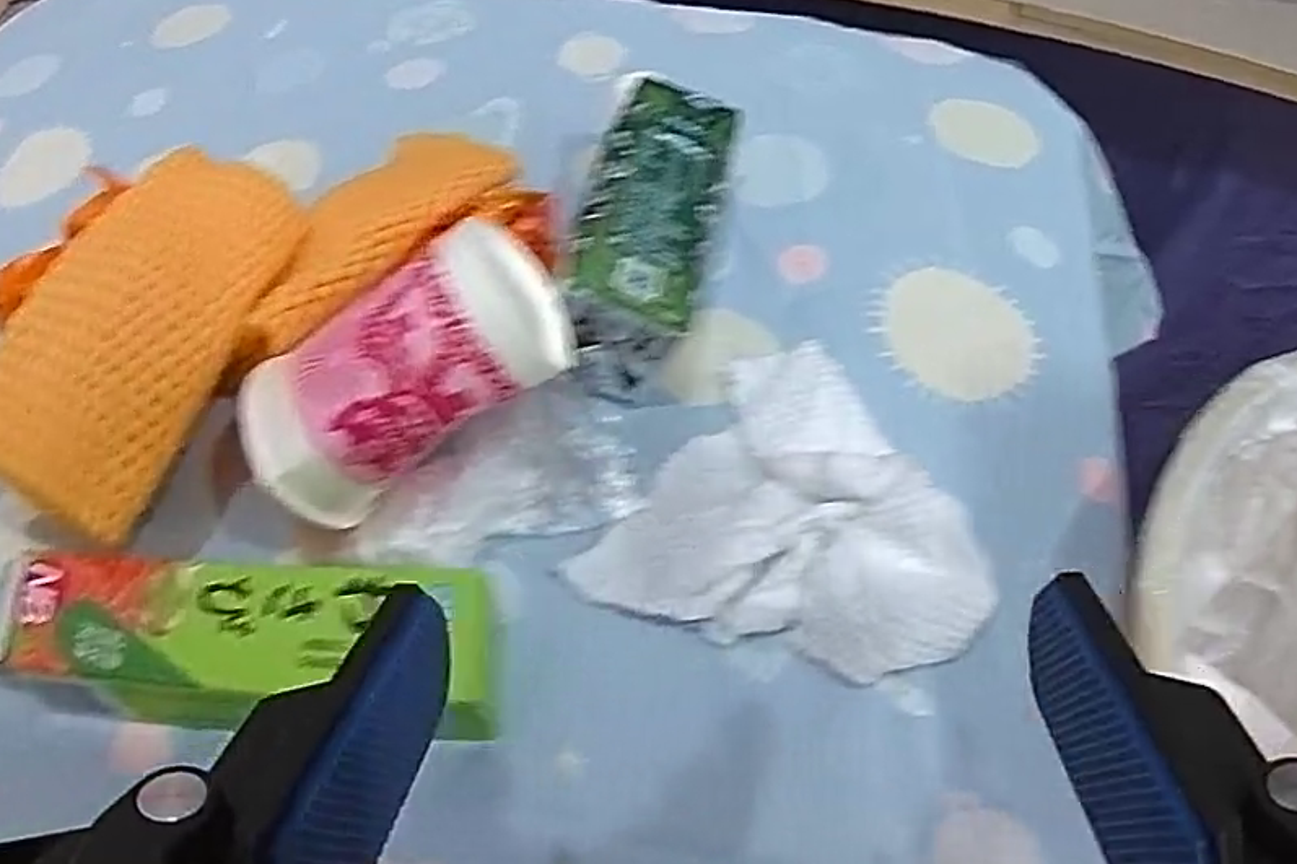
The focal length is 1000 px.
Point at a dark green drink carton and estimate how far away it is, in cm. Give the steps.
Location: (650, 228)
Edges: (572, 221), (712, 252)
Span in the image = √((712 - 572)² + (252 - 221)²) = 143 px
Actual span ≈ 4.8 cm
Depth = focal length × actual span / span in the image = 1000 × 4.8 / 143 = 33.6 cm
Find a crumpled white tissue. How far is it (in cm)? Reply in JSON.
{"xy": [812, 537], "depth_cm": 28.1}
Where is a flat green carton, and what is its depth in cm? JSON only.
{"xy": [243, 635], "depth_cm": 23.5}
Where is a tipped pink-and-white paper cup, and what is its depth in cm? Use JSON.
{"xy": [406, 391], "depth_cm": 25.5}
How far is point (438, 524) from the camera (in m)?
0.274
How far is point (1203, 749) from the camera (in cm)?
7.8
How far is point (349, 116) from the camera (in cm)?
44.5
